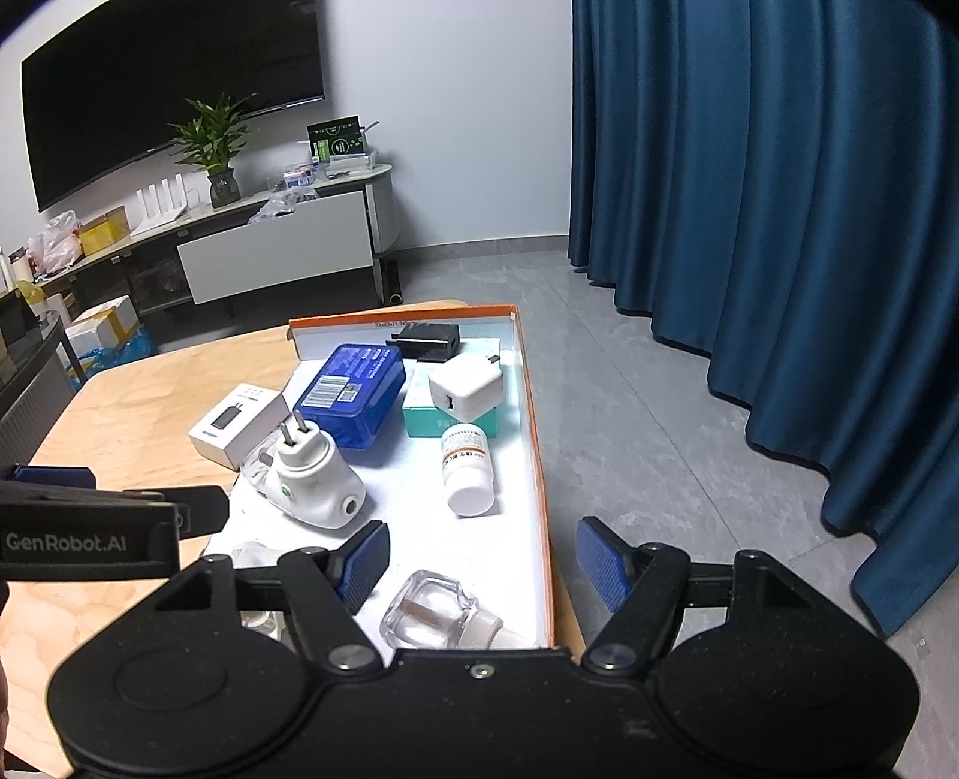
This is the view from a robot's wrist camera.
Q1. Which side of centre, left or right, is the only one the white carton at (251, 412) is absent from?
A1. Right.

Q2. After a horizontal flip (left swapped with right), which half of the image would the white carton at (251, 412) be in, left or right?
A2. Right.

